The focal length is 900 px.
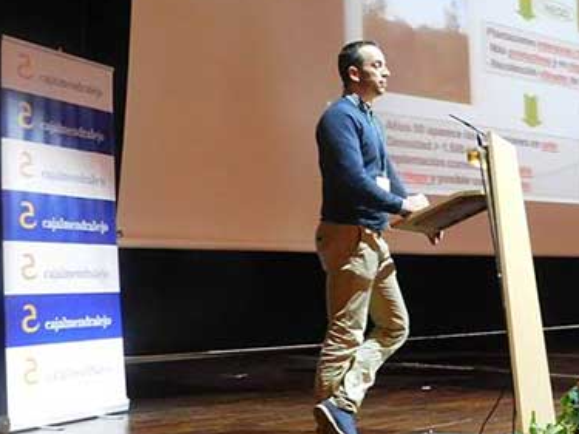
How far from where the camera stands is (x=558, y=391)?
4.83 meters

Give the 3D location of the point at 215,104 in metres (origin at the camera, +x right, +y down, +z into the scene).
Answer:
(-0.41, -0.64, 5.16)

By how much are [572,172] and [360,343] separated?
4261mm

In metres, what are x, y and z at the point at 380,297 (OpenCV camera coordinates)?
(0.32, 0.28, 3.13)

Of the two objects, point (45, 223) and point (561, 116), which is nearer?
point (45, 223)

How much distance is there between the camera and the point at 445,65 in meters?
6.08

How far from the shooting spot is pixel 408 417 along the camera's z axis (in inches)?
157

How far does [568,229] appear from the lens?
6789 mm

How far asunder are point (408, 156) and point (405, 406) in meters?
1.97

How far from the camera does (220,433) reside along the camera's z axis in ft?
12.3

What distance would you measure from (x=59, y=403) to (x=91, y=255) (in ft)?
2.25

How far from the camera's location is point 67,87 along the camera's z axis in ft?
14.0

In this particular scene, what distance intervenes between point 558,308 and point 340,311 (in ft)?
22.8

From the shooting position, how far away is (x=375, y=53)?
3149 millimetres

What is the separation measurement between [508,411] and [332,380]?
1.40 meters

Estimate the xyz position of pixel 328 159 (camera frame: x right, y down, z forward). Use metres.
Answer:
(0.13, -0.19, 3.06)

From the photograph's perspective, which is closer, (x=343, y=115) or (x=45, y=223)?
(x=343, y=115)

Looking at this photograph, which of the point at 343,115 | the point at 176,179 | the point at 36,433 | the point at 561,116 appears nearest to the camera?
the point at 343,115

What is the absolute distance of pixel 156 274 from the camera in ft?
21.5

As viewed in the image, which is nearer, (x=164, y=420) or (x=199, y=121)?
(x=164, y=420)

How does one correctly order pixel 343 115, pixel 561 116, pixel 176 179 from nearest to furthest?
pixel 343 115
pixel 176 179
pixel 561 116

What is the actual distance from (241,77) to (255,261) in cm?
215

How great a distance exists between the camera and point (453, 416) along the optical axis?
3.98m
